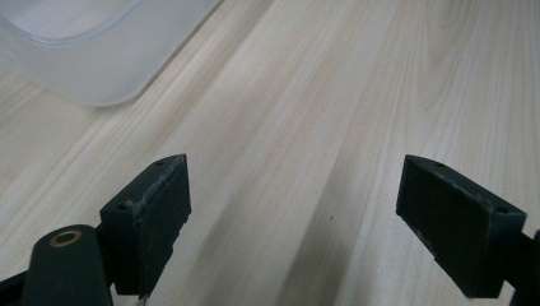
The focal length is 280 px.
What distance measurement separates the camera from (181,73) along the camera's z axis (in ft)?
0.529

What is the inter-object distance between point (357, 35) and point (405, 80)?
4.6 cm

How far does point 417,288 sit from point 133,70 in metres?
0.163

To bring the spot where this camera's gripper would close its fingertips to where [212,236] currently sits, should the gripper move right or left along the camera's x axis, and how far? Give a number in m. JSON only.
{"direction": "left", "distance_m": 0.035}

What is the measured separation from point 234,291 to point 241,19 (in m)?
0.164

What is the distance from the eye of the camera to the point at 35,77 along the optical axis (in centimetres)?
13.3

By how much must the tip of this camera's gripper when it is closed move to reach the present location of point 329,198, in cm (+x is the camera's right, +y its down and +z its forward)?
(1.9, 1.4, 2.1)

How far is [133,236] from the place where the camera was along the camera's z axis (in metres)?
0.061

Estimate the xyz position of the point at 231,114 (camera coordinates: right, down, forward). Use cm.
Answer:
(-2.1, -2.1, 15.1)

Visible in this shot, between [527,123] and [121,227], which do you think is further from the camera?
[527,123]

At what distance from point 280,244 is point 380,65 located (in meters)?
0.129

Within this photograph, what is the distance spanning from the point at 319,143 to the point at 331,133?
0.010 meters

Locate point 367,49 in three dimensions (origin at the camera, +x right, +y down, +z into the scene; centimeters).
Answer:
(6.4, -6.9, 18.3)

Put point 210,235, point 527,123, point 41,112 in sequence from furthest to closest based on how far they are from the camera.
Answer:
1. point 527,123
2. point 41,112
3. point 210,235

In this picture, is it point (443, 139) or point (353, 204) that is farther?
point (443, 139)

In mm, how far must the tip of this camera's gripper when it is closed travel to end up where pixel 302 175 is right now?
26

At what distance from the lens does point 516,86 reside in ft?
0.585

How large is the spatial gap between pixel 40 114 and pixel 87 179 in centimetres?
4.8

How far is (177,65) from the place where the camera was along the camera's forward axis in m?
0.164

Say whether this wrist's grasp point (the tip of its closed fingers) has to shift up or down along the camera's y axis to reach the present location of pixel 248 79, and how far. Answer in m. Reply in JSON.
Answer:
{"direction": "up", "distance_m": 0.051}

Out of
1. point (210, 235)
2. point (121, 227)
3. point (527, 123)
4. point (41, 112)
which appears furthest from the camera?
point (527, 123)

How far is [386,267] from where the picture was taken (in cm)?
12.2

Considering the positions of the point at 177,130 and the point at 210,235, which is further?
the point at 177,130

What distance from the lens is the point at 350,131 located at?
0.500 ft

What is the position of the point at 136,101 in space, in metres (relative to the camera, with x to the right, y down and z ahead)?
(-0.073, -0.028, 0.150)

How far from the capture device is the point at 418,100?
16.7 cm

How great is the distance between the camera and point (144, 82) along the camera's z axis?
5.73 inches
